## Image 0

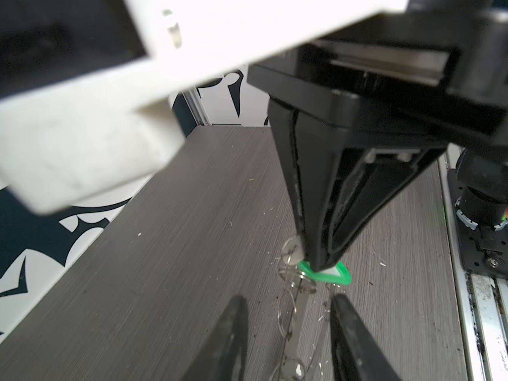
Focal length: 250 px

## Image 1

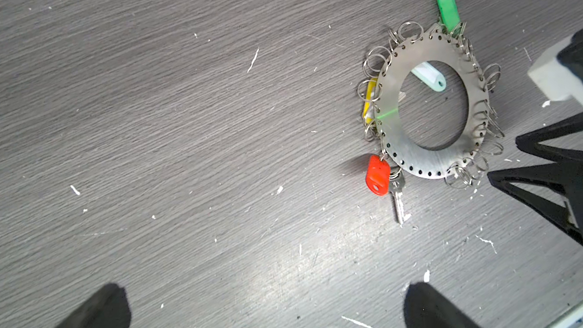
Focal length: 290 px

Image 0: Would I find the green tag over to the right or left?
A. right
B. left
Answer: A
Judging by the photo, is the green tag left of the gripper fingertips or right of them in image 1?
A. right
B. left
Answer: A
